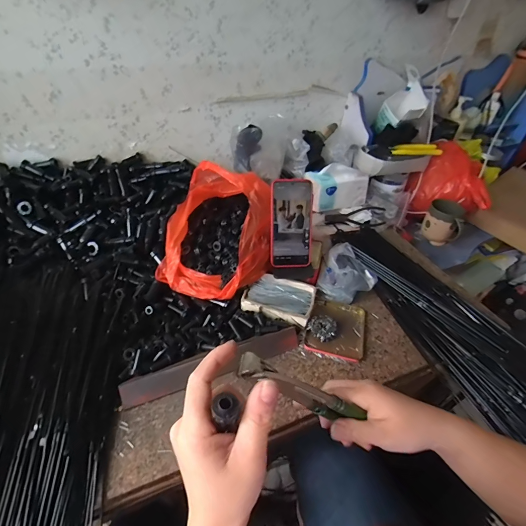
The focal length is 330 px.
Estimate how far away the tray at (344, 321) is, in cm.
59.2
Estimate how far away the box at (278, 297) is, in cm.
61.3
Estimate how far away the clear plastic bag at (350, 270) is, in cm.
65.8
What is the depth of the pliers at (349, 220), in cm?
82.9
